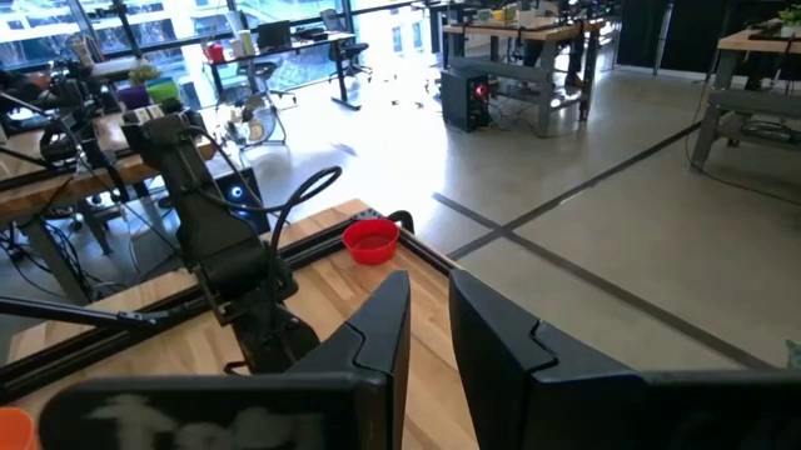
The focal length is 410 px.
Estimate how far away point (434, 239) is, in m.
2.425
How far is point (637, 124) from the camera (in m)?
3.551
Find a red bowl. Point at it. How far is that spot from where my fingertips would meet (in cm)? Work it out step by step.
Where the fingertips would meet: at (438, 291), depth ≈ 10.9 cm
Red bowl: at (371, 235), depth ≈ 90.7 cm
Forward = object depth − fingertip depth = 90.7 − 10.9 = 79.8 cm
Right of the fingertips ≈ -7.3 cm
Down from the fingertips ≈ 1.1 cm
Straight-line distance = √(forward² + right² + down²) = √(79.8² + (-7.3)² + 1.1²) = 80.1 cm
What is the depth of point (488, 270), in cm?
212.7
